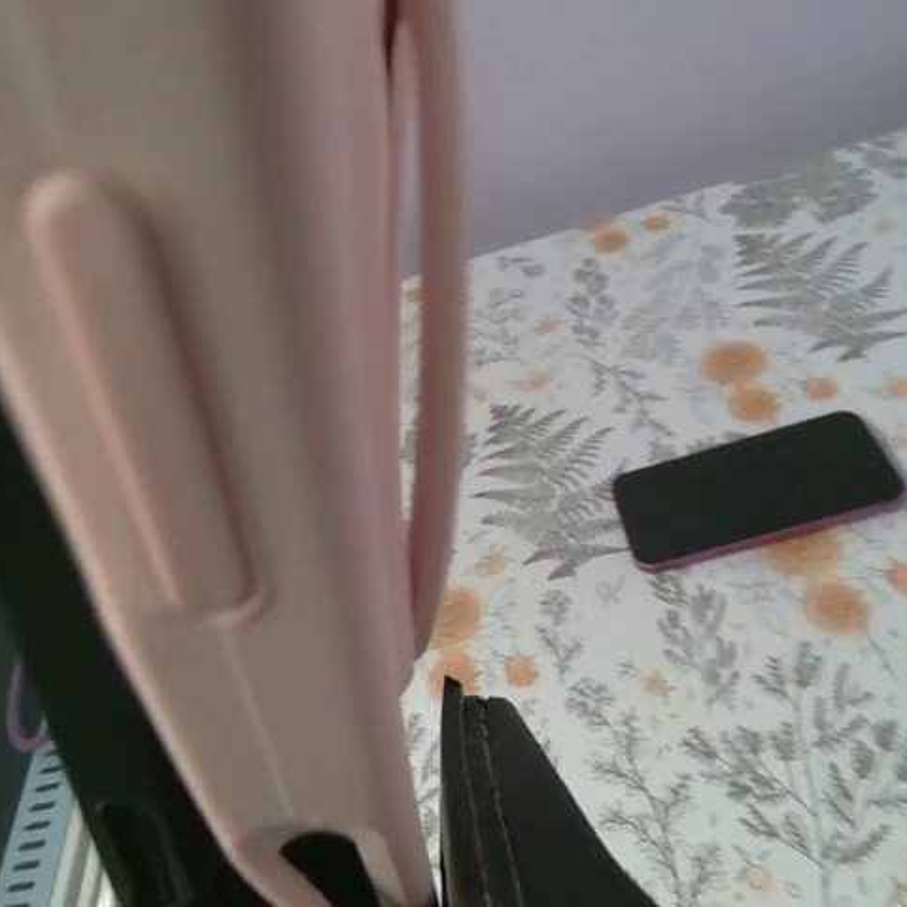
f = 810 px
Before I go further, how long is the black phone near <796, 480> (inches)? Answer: 5.8 in
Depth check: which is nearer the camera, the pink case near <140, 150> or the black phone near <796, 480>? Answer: The pink case
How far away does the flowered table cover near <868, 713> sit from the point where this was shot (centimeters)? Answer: 37.1 cm
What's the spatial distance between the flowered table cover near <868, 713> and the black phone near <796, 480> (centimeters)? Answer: 13.4 cm
